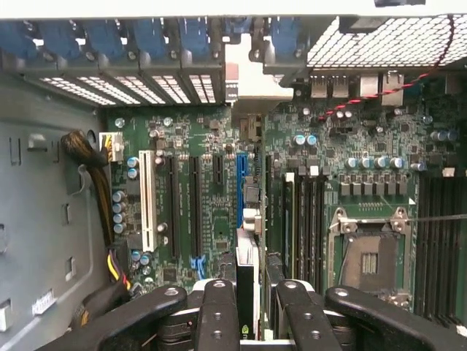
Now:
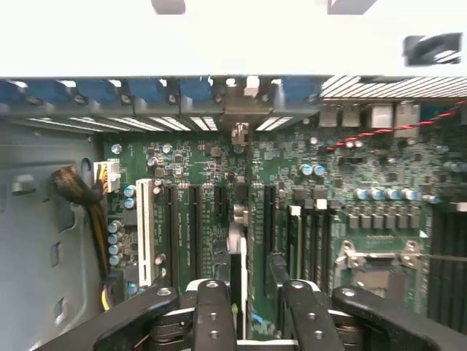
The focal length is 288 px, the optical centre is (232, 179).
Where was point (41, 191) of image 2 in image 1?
[52, 152]
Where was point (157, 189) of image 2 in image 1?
[158, 160]
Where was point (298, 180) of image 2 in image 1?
[292, 151]
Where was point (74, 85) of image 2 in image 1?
[84, 42]
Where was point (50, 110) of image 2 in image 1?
[63, 65]
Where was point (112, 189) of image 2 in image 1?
[116, 159]
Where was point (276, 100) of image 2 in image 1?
[267, 54]
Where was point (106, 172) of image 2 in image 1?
[110, 142]
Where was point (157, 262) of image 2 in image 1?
[159, 229]
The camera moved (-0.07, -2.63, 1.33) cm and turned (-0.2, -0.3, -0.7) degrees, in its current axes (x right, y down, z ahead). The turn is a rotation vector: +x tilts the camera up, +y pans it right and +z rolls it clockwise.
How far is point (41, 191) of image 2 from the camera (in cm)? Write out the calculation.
Match in image 1: (52, 152)
Lens distortion: small
Without the rotation = (52, 152) rotated by (0.2, 0.3, 0.7) degrees = (54, 149)
Shift in y = 149 - 191 = -42 px
Pixels from centre = 149 - 179 = -30 px
Depth = (focal length * move down - pixels from centre * move ahead) / shift = (288 * (-2.63) - (-30) * 1.33) / (-42) = (-757.44 - (-39.9)) / (-42) = -717.54 / (-42) = 17.1 cm
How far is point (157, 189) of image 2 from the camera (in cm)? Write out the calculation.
Match in image 1: (158, 160)
Lens distortion: small
Without the rotation = (158, 160) rotated by (0.2, 0.3, 0.7) degrees = (160, 158)
Shift in y = 158 - 189 = -31 px
Pixels from centre = 158 - 179 = -21 px
Depth = (focal length * move down - pixels from centre * move ahead) / shift = (288 * (-2.63) - (-21) * 1.33) / (-31) = (-757.44 - (-27.93)) / (-31) = -729.51 / (-31) = 23.5 cm
